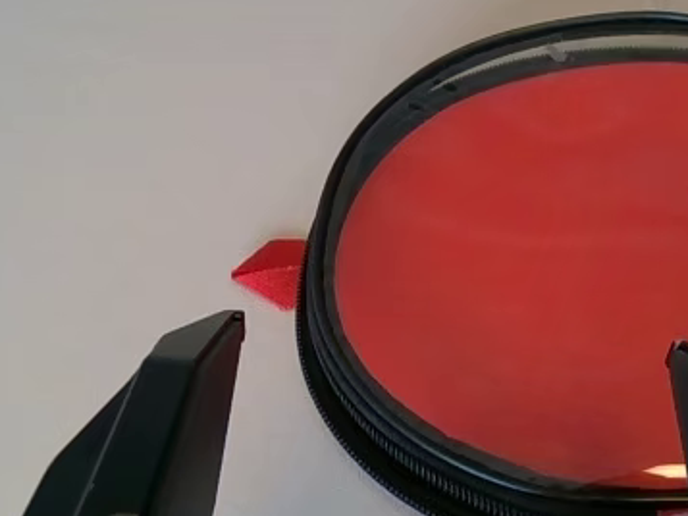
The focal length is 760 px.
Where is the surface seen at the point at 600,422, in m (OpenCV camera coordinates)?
(0.067, 0.043, 0.192)

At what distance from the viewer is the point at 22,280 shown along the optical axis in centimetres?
28.0

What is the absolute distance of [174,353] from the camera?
0.352ft

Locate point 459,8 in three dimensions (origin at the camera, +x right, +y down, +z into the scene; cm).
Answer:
(4.7, -10.0, 31.2)

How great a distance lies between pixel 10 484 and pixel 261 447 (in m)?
0.078

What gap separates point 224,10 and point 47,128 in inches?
3.54

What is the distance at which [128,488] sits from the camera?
82 mm

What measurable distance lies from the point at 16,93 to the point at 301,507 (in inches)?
8.97

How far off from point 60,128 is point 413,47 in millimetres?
146

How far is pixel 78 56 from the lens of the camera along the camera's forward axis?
34.5 centimetres

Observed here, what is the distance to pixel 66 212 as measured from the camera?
0.294 metres

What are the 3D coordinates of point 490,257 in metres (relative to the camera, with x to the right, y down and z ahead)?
(0.043, 0.000, 0.222)

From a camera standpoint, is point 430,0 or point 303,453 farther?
point 430,0

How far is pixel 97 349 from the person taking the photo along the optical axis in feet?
0.839

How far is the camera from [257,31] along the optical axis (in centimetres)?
32.9

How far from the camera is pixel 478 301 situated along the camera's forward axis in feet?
0.710

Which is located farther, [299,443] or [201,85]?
[201,85]

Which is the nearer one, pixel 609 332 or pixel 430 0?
pixel 609 332

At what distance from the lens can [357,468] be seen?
217 mm

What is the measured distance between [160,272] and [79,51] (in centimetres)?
13.4

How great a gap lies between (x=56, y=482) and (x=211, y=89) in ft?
0.818
